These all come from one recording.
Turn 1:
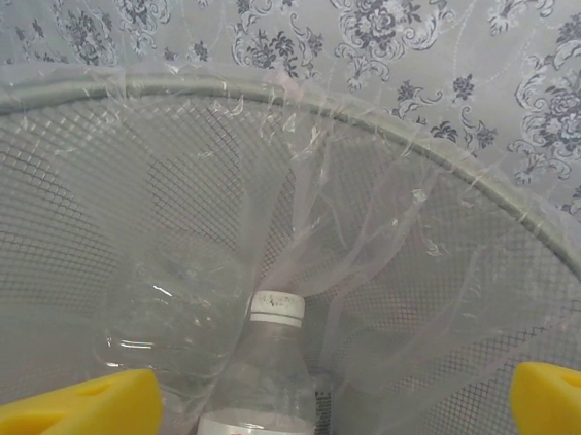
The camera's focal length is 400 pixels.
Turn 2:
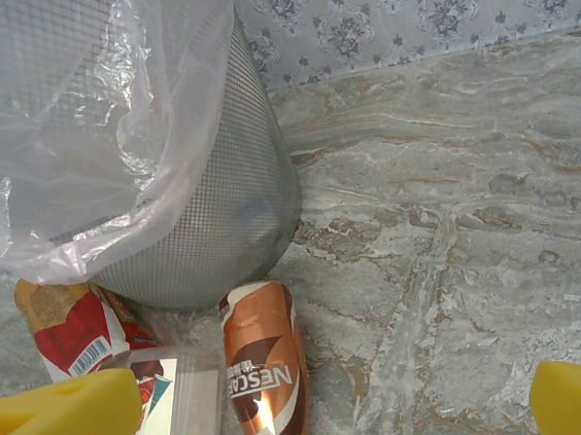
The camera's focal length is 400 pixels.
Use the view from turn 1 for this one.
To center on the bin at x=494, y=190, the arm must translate right.
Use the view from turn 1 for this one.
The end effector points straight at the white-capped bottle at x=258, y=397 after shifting 2 in to the left and 4 in down.
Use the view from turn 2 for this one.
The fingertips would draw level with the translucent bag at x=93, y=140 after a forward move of 4 in.
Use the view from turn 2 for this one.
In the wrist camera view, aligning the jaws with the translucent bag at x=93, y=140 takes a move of 4 in to the left and 1 in up.
